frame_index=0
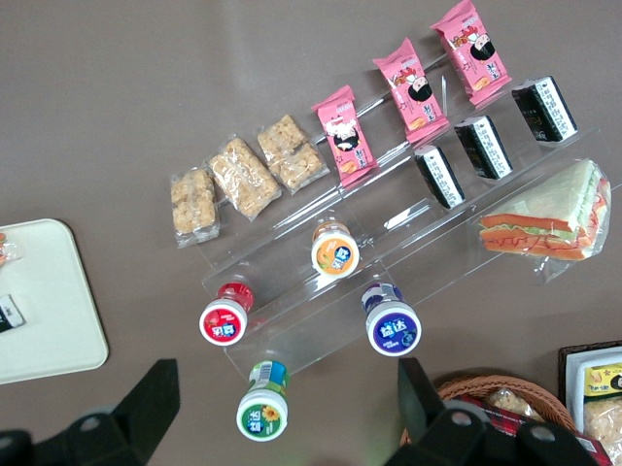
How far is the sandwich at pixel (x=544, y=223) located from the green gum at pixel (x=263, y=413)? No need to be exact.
0.35 m

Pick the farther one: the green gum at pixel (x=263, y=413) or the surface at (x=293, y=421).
the surface at (x=293, y=421)

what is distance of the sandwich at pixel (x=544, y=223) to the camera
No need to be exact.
0.36 m

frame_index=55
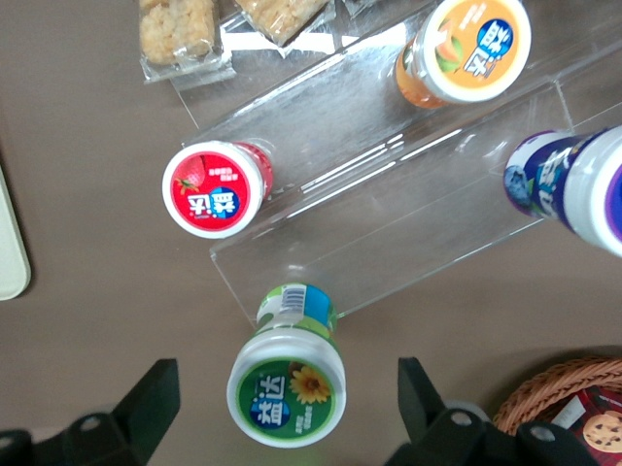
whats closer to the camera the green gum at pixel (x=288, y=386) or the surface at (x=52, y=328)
the green gum at pixel (x=288, y=386)

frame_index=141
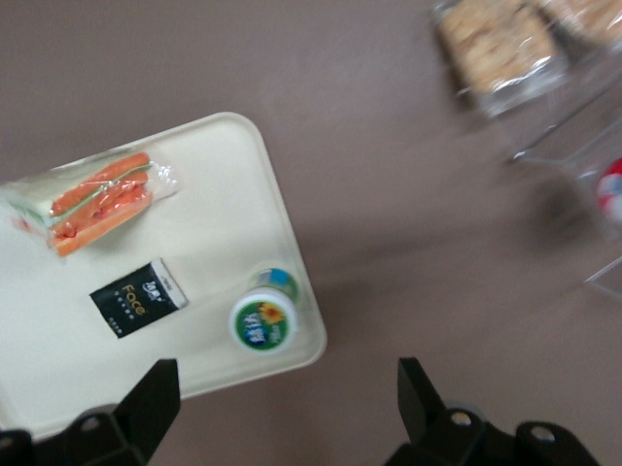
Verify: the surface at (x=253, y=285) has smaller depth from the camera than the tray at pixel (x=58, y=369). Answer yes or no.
yes

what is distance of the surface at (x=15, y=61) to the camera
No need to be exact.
0.35 m

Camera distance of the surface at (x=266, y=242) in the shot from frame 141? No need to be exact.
0.38 m

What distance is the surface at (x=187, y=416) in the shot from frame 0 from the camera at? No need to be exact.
0.67 m

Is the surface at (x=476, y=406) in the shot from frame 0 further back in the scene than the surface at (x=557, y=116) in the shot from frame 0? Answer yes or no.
yes

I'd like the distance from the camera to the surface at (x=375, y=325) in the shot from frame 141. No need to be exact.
0.40 m

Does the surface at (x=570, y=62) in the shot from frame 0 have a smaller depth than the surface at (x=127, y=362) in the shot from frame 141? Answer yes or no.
no

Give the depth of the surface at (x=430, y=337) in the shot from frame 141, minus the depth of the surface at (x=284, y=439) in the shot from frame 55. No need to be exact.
0.22 m

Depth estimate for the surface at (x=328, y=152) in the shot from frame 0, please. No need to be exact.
0.57 m

